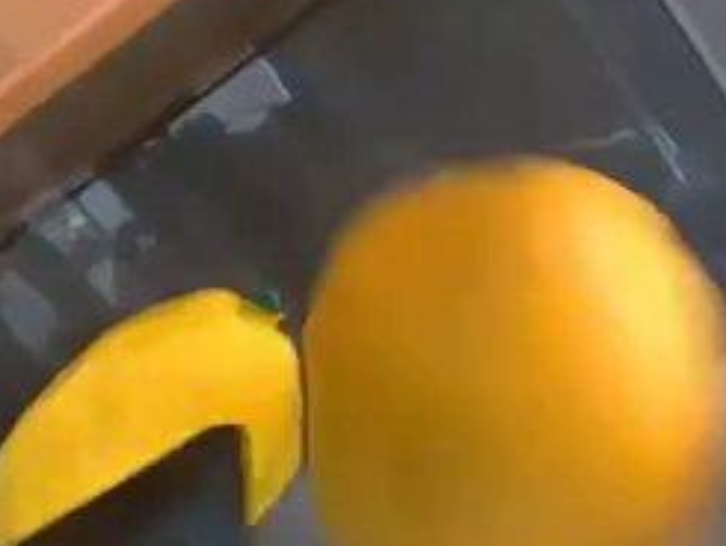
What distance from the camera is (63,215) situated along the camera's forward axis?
207 mm

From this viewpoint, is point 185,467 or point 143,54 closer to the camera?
point 185,467

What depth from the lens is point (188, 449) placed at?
0.097 meters

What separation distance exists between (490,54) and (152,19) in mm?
71

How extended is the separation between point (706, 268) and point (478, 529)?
11.5cm

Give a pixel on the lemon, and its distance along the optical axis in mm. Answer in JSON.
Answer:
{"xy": [517, 402], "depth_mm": 123}

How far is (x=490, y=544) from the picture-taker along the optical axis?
0.413 ft

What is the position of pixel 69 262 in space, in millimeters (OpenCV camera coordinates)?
(-61, -2, 208)

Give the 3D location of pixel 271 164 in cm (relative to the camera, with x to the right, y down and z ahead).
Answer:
(-1.9, -2.3, 20.8)

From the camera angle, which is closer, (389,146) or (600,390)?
(600,390)

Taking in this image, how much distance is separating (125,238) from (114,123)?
0.079 feet

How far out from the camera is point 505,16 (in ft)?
0.678

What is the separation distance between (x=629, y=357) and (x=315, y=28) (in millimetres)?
113

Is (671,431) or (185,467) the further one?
(671,431)

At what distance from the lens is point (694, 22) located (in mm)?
210

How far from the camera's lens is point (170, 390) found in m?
0.141

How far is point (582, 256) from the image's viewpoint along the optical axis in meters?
0.122

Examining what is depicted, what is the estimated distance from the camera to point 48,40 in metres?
0.202
